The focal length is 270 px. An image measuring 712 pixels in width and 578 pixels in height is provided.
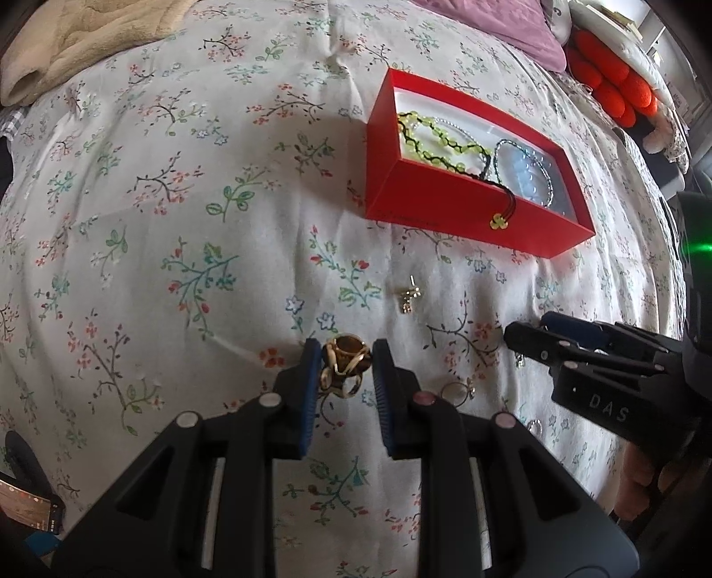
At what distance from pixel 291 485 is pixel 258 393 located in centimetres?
5.2

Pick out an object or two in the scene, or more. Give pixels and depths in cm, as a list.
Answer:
- gold earring (410, 295): 15.5 cm
- red box (444, 213): 15.2 cm
- brown stone (345, 362): 11.5 cm

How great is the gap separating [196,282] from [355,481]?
0.434ft

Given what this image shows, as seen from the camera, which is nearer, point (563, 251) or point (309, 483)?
point (309, 483)

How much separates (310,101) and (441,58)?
0.656 ft

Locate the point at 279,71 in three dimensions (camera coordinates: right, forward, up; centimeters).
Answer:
(-5.9, 19.2, 18.9)

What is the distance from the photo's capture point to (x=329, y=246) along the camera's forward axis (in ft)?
0.504

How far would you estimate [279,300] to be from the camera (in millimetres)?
134

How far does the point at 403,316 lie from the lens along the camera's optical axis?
15.1 centimetres

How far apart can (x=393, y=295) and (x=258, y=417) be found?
10.5 cm

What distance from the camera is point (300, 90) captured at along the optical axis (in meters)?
0.182

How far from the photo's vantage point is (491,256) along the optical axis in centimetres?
17.4

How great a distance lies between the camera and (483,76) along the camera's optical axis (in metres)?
0.251

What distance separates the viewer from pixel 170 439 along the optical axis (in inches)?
2.16

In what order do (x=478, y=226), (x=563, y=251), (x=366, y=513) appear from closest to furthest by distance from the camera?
(x=366, y=513) < (x=478, y=226) < (x=563, y=251)

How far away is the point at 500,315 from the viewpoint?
0.160 m

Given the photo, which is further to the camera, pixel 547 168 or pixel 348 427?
pixel 547 168

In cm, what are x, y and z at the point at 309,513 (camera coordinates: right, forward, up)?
(-1.7, 10.0, -11.9)
